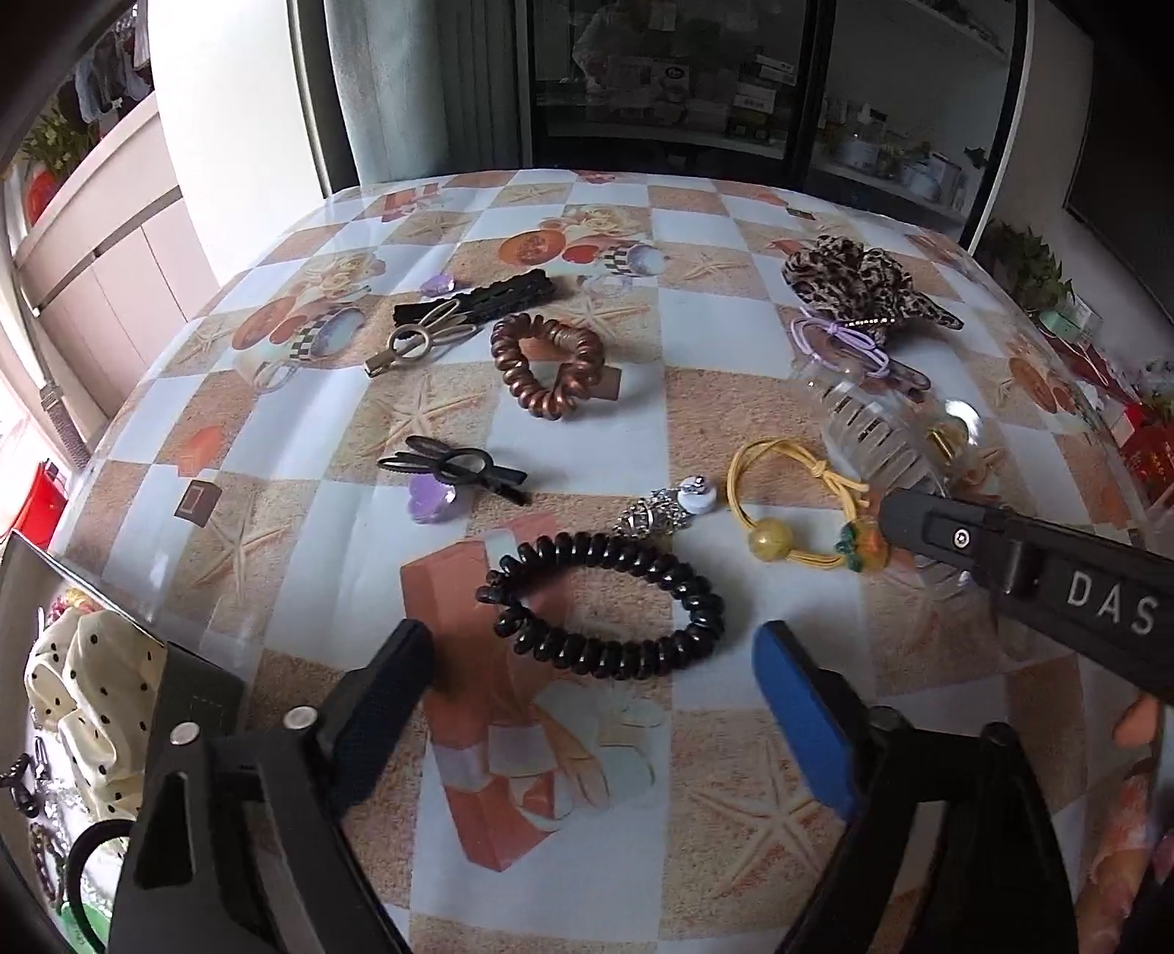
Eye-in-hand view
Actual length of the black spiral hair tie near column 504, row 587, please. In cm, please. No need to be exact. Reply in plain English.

Probably 7 cm.

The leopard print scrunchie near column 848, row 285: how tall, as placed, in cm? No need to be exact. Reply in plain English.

It's 4 cm tall.

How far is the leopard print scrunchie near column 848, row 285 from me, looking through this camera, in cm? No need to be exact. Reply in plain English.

It's about 17 cm away.

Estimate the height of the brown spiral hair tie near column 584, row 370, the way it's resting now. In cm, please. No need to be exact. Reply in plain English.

I'd say 2 cm.

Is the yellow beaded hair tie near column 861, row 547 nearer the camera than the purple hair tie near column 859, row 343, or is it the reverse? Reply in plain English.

Pretty sure it's the yellow beaded hair tie.

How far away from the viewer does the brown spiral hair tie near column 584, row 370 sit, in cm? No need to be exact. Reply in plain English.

I'd estimate 15 cm.

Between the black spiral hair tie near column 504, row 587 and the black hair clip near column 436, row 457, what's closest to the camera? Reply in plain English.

The black spiral hair tie is closer.

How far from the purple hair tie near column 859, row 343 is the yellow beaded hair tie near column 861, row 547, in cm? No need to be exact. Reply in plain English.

It comes to 12 cm.

